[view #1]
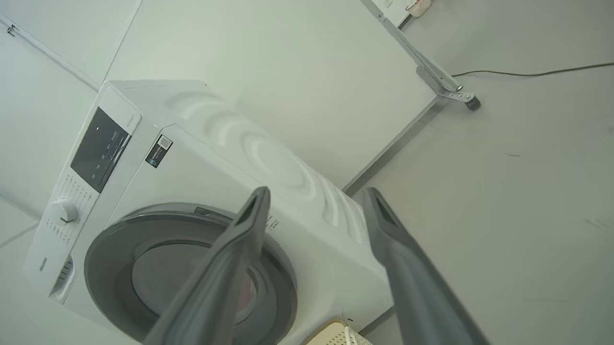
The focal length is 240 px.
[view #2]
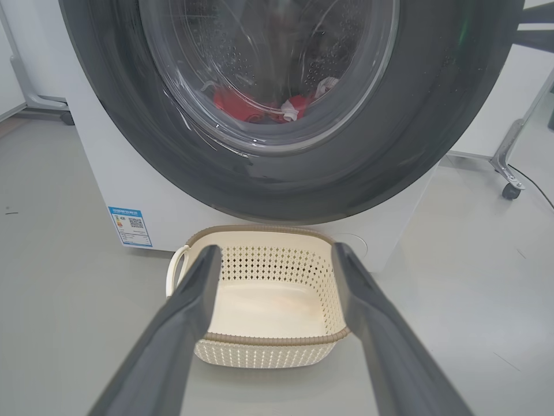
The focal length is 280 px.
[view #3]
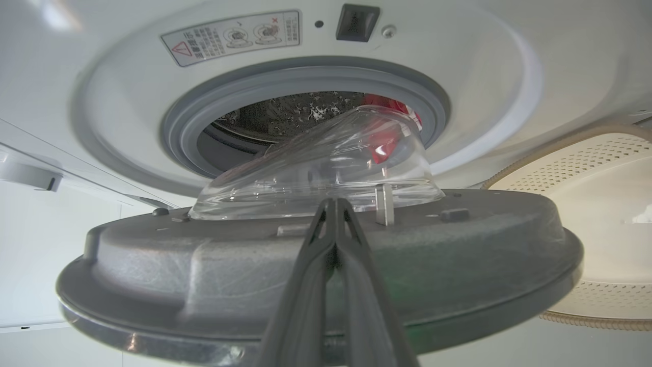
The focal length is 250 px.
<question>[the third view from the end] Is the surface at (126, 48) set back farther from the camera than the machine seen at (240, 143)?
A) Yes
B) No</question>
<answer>A) Yes</answer>
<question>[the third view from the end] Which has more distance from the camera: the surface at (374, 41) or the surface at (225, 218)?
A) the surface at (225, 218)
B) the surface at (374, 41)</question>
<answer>B) the surface at (374, 41)</answer>
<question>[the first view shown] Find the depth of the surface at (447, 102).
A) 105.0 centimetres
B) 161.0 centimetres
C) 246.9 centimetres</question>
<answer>A) 105.0 centimetres</answer>
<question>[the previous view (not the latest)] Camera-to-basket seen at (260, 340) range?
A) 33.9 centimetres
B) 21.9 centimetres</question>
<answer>A) 33.9 centimetres</answer>
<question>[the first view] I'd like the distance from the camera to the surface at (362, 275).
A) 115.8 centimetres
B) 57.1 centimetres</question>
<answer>B) 57.1 centimetres</answer>
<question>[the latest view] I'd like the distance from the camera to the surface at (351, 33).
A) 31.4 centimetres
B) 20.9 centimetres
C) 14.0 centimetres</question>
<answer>C) 14.0 centimetres</answer>
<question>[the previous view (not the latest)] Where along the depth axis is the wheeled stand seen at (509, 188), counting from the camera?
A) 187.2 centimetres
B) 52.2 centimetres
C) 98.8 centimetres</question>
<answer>C) 98.8 centimetres</answer>
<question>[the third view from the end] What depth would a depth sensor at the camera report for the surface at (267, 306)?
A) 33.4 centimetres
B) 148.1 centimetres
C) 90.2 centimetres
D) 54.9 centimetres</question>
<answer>D) 54.9 centimetres</answer>
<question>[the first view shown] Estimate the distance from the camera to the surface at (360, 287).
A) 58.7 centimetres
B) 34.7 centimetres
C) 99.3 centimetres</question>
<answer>A) 58.7 centimetres</answer>
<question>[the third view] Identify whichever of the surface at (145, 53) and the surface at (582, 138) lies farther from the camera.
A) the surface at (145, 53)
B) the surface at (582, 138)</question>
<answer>B) the surface at (582, 138)</answer>
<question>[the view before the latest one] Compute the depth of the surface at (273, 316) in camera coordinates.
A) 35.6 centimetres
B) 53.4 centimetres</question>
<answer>B) 53.4 centimetres</answer>
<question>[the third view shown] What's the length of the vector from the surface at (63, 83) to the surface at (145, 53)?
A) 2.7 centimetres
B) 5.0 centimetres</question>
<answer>B) 5.0 centimetres</answer>
